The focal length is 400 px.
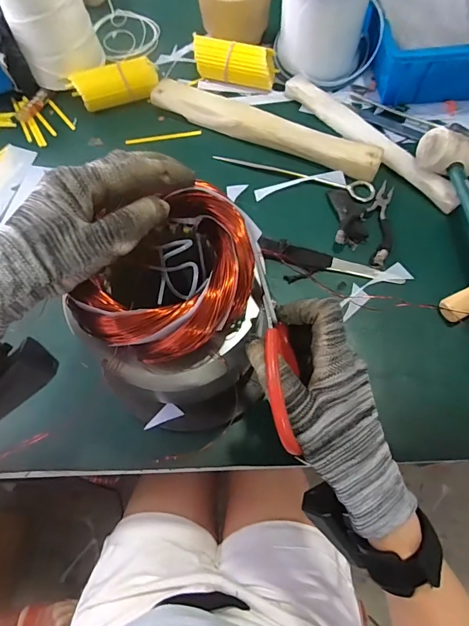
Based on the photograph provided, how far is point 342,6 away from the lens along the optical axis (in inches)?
20.55

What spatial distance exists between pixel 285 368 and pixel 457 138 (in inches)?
15.01

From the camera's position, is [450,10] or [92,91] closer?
[450,10]

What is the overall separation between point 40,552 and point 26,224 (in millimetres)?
1019

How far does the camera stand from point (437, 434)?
1.339 feet

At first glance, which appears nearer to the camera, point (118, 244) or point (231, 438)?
point (118, 244)

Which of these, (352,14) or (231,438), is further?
(352,14)

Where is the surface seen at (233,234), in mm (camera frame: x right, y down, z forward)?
(-1, -56, 283)

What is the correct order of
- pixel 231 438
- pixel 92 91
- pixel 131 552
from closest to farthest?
pixel 231 438, pixel 131 552, pixel 92 91

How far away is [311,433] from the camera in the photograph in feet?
0.843

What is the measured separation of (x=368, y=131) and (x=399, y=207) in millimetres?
116

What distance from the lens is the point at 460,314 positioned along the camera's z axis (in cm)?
42.9

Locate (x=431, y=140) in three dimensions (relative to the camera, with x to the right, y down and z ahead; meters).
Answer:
(0.233, -0.204, 0.473)

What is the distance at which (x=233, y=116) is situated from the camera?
0.544 meters

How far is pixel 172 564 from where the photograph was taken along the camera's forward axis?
1.622 ft

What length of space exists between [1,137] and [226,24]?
375 mm

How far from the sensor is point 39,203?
0.766ft

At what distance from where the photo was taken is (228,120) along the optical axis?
21.44 inches

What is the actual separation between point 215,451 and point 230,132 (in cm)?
41.8

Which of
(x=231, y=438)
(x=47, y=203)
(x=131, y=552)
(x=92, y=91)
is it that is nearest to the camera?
(x=47, y=203)

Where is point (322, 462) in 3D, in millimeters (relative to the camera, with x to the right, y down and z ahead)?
(57, 97, 258)

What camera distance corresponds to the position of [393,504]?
253mm

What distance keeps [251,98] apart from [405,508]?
0.573 meters
